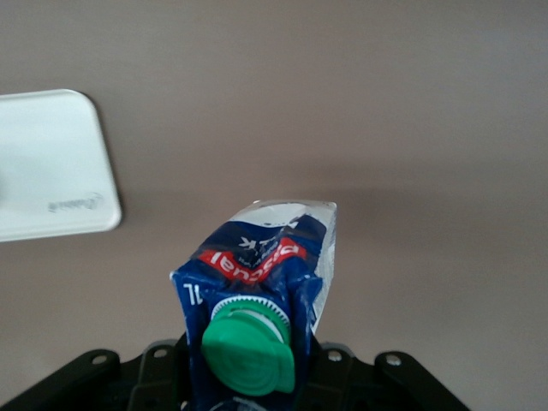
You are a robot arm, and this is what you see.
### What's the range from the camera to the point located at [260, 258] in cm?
12.8

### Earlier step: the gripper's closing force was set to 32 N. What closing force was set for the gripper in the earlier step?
The gripper's closing force was set to 32 N.

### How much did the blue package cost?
The photo can't show what the blue package cost, so I can't tell.

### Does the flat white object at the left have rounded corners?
Yes, its visible corners are rounded.

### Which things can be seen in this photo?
A capped blue package, a flat white object, black gripper parts

